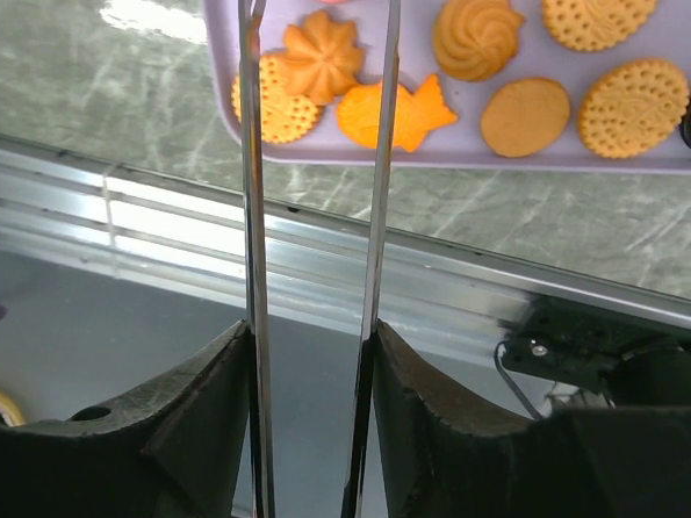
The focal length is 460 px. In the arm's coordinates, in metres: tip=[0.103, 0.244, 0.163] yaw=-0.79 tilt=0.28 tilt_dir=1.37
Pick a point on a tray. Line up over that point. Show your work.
Tray: pixel (454, 145)
Spot straight below the gripper: (360, 164)
Error right in the image ≈ 0.052 m
Error up in the image ≈ 0.009 m
Image right, in the arm's axes = (cos(yaw), sin(yaw)) = (cos(-0.79), sin(-0.79)) = (0.704, -0.710)
Image up, in the arm's axes = (-sin(yaw), cos(yaw)) = (0.710, 0.704)
Move = error right × image right + error up × image up = 0.052 × (0.704, -0.710) + 0.009 × (0.710, 0.704) = (0.043, -0.031) m
New position = tip + move = (0.103, 0.244) + (0.043, -0.031) = (0.146, 0.213) m
Length of the move = √(0.043² + (-0.031)²) = 0.053 m
Lined up before moving (within 0.02 m)? 0.053 ≥ 0.02, so no
